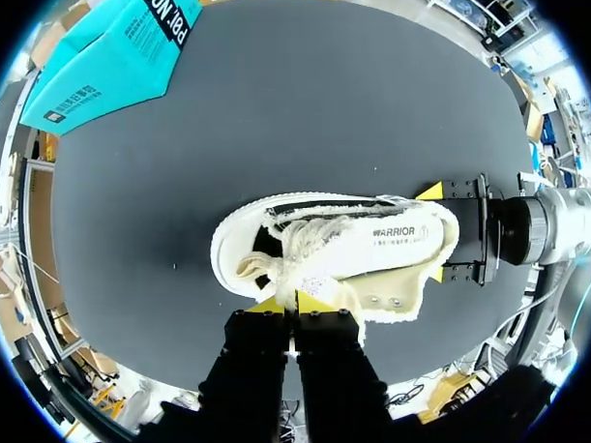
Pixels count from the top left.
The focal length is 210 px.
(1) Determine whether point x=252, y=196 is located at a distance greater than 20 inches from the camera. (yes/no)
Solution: No.
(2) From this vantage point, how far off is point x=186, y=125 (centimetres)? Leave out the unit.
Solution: 20.2
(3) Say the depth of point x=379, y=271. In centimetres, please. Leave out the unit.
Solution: 17.9
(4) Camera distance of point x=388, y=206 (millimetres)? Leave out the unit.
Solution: 179
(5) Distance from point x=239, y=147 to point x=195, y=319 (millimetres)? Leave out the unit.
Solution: 213
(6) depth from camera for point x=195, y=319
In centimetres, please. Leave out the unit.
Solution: 21.2
